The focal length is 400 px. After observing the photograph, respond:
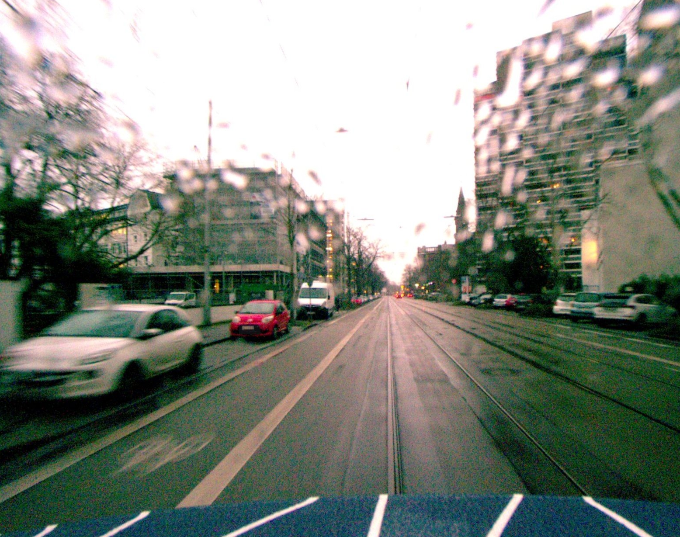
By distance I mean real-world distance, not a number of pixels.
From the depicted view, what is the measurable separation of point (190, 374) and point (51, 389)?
2.95 m

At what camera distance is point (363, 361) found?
32.1 feet

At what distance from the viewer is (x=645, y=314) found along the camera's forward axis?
14.6 m

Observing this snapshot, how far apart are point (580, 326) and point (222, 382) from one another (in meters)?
16.8

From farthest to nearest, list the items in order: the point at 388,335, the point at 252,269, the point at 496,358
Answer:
the point at 252,269
the point at 388,335
the point at 496,358

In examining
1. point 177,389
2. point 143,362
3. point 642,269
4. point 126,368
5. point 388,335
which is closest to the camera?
point 126,368

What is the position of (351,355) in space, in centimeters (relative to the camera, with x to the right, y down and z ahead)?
(36, 237, 1063)

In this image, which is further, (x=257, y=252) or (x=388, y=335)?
(x=257, y=252)

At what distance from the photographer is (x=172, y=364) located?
7802 mm

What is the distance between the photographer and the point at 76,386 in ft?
19.3

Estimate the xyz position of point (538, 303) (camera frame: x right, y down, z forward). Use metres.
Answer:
(14.76, 2.57, 27.77)

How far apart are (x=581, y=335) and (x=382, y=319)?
11990 millimetres

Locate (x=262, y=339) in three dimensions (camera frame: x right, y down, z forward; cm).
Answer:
(-263, 255, 1434)

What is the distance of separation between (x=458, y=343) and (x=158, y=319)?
28.6ft

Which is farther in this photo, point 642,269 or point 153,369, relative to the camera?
point 642,269

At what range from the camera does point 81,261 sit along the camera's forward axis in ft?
55.8

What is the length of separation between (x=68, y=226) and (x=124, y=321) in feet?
42.1

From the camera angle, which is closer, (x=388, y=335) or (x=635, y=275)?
(x=388, y=335)

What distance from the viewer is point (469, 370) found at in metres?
8.13

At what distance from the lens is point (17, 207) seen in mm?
17324

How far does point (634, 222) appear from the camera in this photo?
3004 centimetres

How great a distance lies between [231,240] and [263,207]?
6.91 meters

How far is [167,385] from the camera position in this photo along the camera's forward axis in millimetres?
8130
